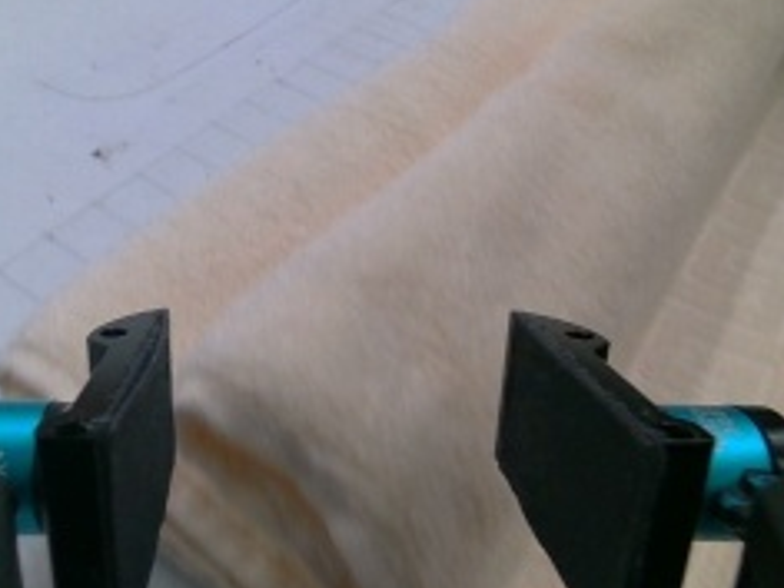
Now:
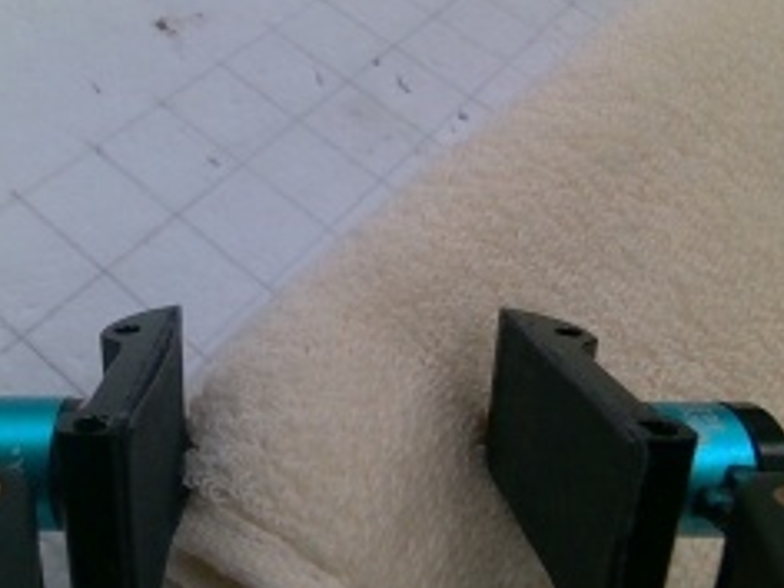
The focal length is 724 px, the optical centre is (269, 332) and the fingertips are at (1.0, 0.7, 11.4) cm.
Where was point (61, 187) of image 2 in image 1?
[25, 262]
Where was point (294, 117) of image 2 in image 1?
[188, 204]
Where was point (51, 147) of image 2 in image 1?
[18, 238]
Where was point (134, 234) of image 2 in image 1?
[76, 289]
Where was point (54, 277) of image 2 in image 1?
[25, 321]
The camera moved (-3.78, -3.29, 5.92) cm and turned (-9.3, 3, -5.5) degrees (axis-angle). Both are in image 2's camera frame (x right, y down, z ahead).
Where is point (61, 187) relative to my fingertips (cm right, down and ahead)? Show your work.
Same point in image 1: (25, 262)
Lens distortion: small
Without the rotation = (25, 262) rotated by (9.3, -3, 5.5) degrees = (-13, 111)
Disparity in y = 111 - 187 = -76 px
Pixels from centre = 111 - 332 = -221 px
Depth = (focal length × move down - pixels from centre × move ahead) / disparity = (724 × (-3.29) - (-221) × 5.92) / (-76) = (-2381.96 - (-1308.32)) / (-76) = -1073.64 / (-76) = 14.1 cm
Right of the camera = (x - centre x) × depth / focal length = (61 - 269) × 14.1 / 724 = -4.1 cm
Down from the camera = (y - centre y) × depth / focal length = (187 - 332) × 14.1 / 724 = -2.8 cm
From the fingertips = (right, down, depth) - fingertips = (-4.1, -2.8, 14.1) - (1.0, 0.7, 11.4) = (-5.1, -3.5, 2.7) cm
Between the fingers? no
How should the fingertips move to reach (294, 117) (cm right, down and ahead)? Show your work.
Same point in image 1: (188, 204)
Lens distortion: small
Without the rotation = (188, 204) rotated by (9.3, -3, 5.5) degrees = (164, 67)
Disparity in x = 164 - 294 = -130 px
Pixels from centre = 164 - 269 = -105 px
Depth = (focal length × move right - pixels from centre × move ahead) / disparity = (724 × (-3.78) - (-105) × 5.92) / (-130) = (-2736.72 - (-621.6)) / (-130) = -2115.12 / (-130) = 16.3 cm
Right of the camera = (x - centre x) × depth / focal length = (294 - 269) × 16.3 / 724 = 0.6 cm
Down from the camera = (y - centre y) × depth / focal length = (117 - 332) × 16.3 / 724 = -4.8 cm
From the fingertips = (right, down, depth) - fingertips = (0.6, -4.8, 16.3) - (1.0, 0.7, 11.4) = (-0.4, -5.5, 4.9) cm
Between the fingers? no
